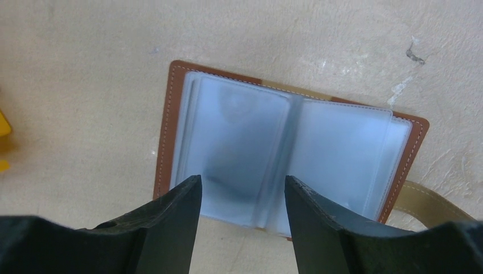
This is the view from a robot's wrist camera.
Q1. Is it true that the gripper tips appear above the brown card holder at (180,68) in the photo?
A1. no

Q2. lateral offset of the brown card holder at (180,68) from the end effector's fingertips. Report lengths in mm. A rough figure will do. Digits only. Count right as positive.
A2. -40

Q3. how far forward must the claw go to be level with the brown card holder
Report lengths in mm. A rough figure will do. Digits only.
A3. 58

